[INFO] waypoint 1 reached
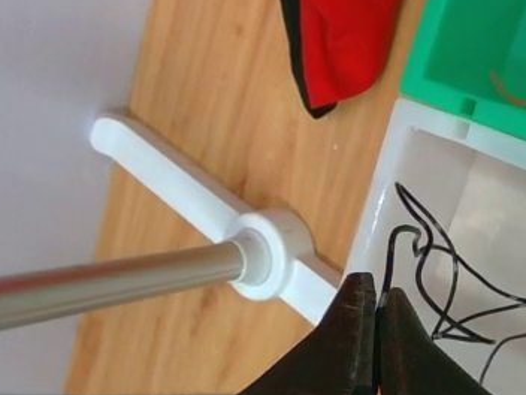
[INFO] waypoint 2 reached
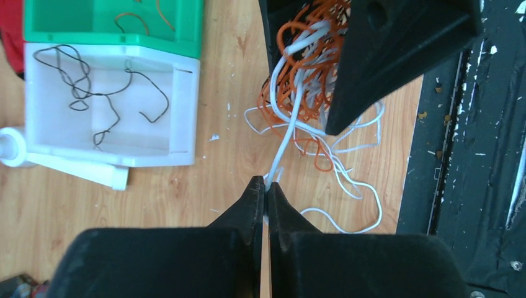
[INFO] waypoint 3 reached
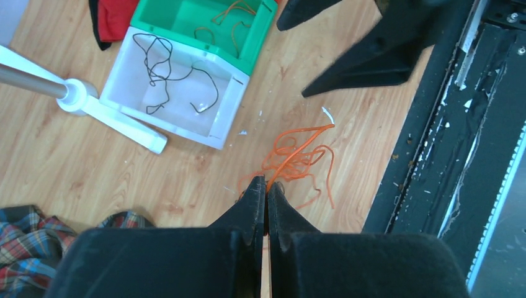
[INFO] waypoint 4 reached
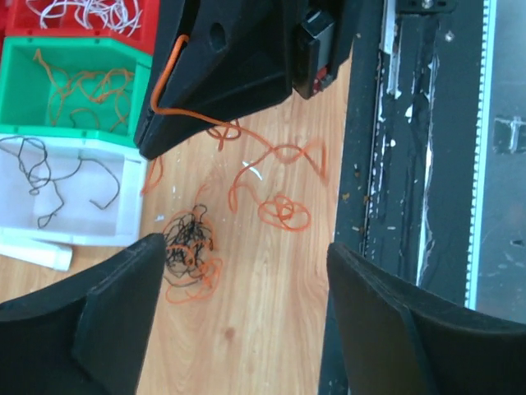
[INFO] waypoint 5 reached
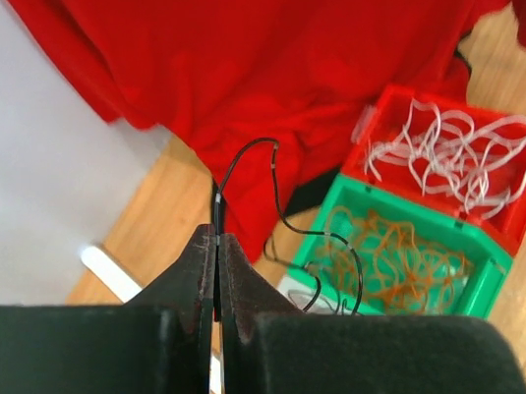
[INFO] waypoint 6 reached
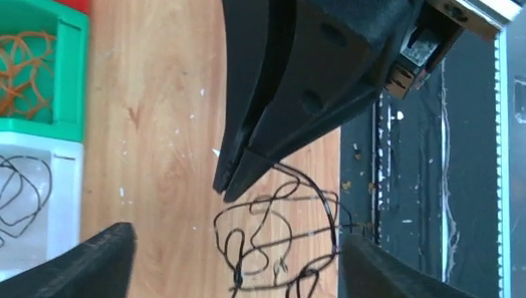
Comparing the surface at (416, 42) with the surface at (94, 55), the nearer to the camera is the surface at (416, 42).
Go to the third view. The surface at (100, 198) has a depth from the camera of 0.451 meters.
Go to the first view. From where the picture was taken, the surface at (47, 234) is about 0.537 meters away.
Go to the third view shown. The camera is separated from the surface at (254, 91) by 0.436 meters.
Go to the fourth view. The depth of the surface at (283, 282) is 0.443 meters.
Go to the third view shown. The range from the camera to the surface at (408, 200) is 0.399 meters.
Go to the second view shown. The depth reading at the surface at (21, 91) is 0.391 meters.
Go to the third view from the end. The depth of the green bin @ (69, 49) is 0.420 meters.
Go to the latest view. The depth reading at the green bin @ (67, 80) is 0.383 meters.
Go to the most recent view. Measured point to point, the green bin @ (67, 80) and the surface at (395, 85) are 0.317 meters apart.
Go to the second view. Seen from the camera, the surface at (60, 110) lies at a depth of 0.320 meters.
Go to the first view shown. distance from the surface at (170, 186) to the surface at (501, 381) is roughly 0.261 meters
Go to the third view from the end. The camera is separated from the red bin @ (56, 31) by 0.415 meters.
